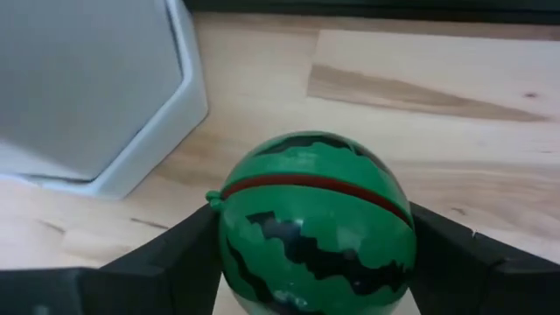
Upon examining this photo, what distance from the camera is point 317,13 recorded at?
0.500ft

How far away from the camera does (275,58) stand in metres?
0.152

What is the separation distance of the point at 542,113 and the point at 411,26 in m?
0.068

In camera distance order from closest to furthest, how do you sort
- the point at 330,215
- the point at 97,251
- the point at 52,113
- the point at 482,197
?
the point at 330,215 → the point at 52,113 → the point at 482,197 → the point at 97,251

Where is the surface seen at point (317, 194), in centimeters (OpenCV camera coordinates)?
(0.9, 0.9, 6.9)

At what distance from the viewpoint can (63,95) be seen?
9.4 centimetres

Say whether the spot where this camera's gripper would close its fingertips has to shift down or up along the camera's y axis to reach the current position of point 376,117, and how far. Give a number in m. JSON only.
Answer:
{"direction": "up", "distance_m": 0.038}

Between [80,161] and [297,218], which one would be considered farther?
[80,161]

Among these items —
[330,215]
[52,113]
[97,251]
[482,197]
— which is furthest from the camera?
[97,251]

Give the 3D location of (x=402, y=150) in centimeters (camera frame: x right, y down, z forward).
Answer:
(5.4, -0.4, 12.7)

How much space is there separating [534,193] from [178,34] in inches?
6.61

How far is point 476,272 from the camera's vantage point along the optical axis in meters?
0.063

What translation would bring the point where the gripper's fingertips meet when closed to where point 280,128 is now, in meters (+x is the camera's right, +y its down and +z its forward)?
(-0.011, -0.034, 0.032)

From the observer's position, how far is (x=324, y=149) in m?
0.077

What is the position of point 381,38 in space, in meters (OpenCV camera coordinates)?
(0.050, -0.060, 0.142)

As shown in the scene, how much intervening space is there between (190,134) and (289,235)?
103 millimetres

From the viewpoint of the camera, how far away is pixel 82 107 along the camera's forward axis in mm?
102

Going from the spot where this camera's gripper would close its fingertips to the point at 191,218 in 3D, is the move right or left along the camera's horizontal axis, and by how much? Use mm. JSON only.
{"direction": "left", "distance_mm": 38}

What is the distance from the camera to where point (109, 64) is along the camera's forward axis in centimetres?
10.2

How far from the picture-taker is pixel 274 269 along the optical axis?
67 mm

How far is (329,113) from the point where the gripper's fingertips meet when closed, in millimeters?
51

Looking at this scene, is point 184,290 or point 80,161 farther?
point 80,161

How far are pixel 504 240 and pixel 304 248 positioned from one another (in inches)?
3.69

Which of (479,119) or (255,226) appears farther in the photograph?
(479,119)

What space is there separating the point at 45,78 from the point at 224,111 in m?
0.077

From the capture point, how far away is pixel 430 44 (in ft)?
0.447

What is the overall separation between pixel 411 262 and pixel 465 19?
0.123 meters
